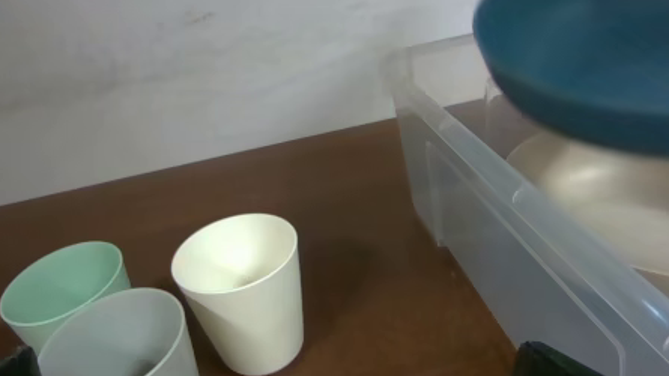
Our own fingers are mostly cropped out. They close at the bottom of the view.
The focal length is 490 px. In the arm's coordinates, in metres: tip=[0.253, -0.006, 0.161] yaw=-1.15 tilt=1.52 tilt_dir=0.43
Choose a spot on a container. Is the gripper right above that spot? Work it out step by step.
Container: at (623, 346)
Spot straight below the gripper: below the picture
Gap right in the picture ≈ 0.109 m
Gap up in the picture ≈ 0.057 m
Picture right, in the arm's axes = (cos(yaw), sin(yaw)) = (cos(-1.15), sin(-1.15)) = (0.408, -0.913)
Picture up, in the arm's axes = (-sin(yaw), cos(yaw)) = (0.913, 0.408)
Move = gap right × picture right + gap up × picture up = 0.109 × (0.408, -0.913) + 0.057 × (0.913, 0.408) = (0.097, -0.076) m
Goal = tip + move = (0.253, -0.006) + (0.097, -0.076) = (0.350, -0.082) m
Length of the move = √(0.097² + (-0.076)²) = 0.123 m
Lined up (within 0.02 m)? 0.123 ≥ 0.02, so no
